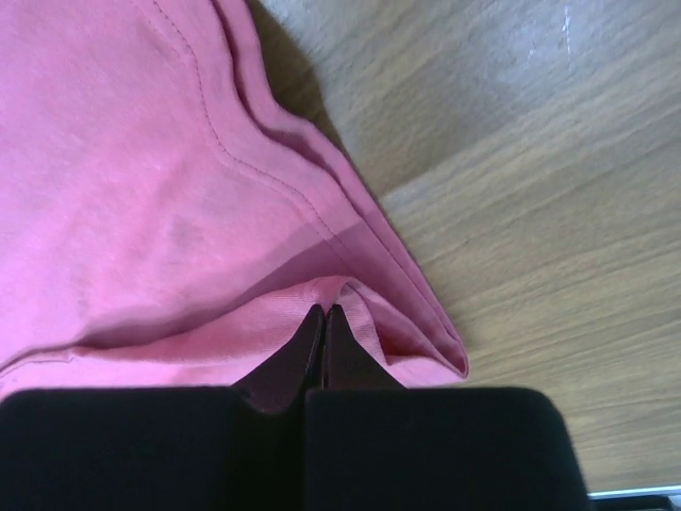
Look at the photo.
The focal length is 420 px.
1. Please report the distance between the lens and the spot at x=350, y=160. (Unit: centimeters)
14.8 cm
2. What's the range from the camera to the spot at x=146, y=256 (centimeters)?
20.7 cm
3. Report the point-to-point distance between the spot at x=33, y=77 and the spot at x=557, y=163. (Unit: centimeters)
18.4 cm
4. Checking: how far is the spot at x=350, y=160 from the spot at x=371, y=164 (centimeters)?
0.8 cm
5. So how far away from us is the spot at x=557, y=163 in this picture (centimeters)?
13.9 cm
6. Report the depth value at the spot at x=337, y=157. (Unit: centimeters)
14.7 cm
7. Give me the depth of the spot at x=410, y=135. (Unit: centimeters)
13.9 cm
